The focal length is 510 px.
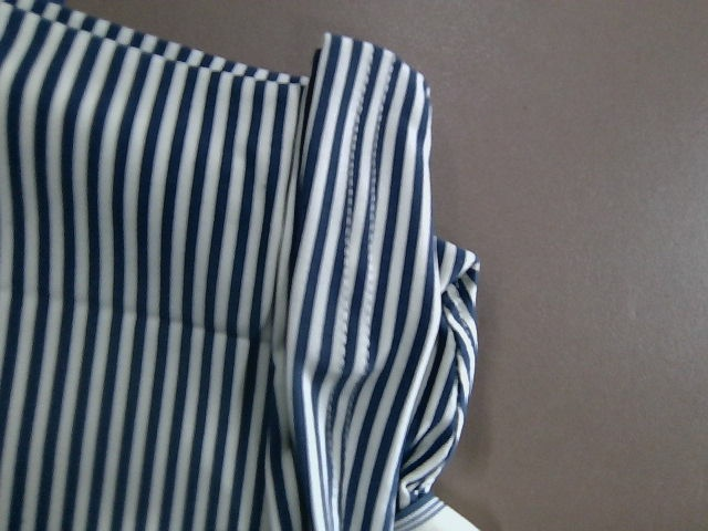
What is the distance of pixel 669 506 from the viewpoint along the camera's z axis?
0.190 m

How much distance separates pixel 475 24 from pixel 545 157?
50 millimetres

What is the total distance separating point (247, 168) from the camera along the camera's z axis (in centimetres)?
13.6

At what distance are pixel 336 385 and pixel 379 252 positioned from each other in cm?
3.8

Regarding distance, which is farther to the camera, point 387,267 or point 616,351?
point 616,351

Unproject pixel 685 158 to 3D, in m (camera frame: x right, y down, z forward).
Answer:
(0.123, -0.039, 0.191)

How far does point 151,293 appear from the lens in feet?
0.444

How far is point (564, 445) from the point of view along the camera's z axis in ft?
0.582

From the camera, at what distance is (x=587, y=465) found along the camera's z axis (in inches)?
7.09

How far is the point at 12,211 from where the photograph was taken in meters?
0.128

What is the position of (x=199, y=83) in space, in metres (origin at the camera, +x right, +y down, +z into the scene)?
(-0.042, -0.048, 0.137)

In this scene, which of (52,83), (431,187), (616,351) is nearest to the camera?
(52,83)

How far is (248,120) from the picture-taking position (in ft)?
0.453

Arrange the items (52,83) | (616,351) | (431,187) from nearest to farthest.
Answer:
(52,83) → (431,187) → (616,351)

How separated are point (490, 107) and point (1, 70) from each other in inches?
5.41

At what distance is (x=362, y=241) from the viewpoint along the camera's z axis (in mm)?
139

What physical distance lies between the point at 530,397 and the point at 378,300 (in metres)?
0.072

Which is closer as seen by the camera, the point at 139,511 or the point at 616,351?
the point at 139,511

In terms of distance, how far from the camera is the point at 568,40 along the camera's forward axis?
17.6cm

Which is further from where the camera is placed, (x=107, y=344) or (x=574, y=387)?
(x=574, y=387)

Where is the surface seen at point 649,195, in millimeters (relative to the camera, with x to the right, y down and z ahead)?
(107, -25, 186)

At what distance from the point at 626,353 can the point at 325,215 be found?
0.408 ft
